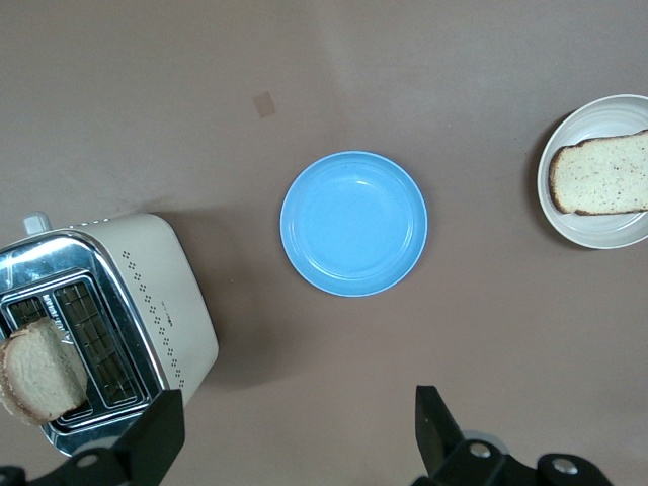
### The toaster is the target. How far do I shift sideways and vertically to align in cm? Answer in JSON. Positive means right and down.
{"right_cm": -20.4, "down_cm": -0.9}

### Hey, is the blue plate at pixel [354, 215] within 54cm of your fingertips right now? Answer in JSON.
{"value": true}

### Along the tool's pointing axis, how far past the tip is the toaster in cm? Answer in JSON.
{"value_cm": 22.8}

